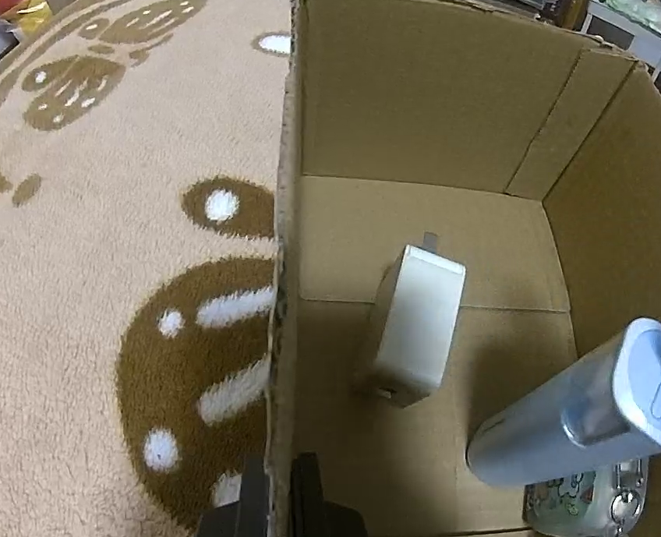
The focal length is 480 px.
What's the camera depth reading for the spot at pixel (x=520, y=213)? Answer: 0.244 m from the camera.
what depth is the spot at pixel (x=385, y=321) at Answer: Its depth is about 0.160 m.
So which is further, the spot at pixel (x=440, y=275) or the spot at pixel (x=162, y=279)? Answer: That would be the spot at pixel (x=162, y=279).
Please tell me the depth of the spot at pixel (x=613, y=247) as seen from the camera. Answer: It's roughly 0.188 m from the lens.
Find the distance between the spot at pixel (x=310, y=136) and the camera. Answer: Roughly 0.214 m.
